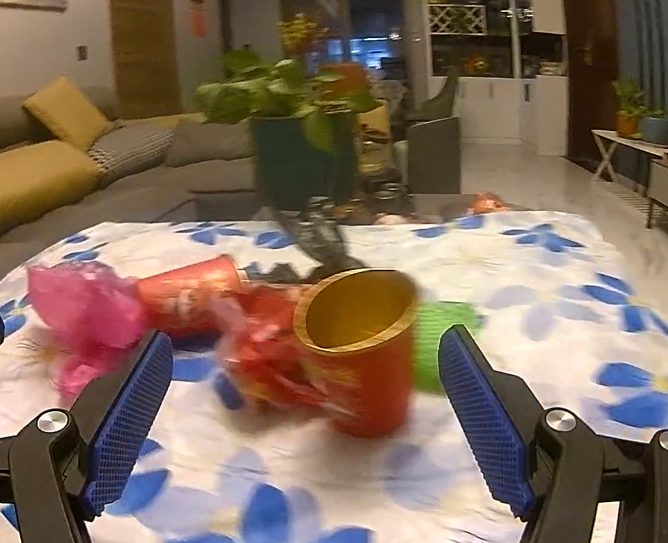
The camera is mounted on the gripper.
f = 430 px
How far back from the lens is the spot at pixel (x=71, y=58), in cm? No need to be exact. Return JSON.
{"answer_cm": 196}
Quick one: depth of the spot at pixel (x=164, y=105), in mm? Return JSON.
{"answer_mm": 3116}
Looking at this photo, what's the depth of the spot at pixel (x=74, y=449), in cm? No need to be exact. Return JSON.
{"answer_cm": 7}
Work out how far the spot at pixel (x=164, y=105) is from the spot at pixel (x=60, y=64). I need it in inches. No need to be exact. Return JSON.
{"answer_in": 50}
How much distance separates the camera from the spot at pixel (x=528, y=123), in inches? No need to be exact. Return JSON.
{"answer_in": 166}
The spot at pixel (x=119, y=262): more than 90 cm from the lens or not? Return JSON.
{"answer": false}
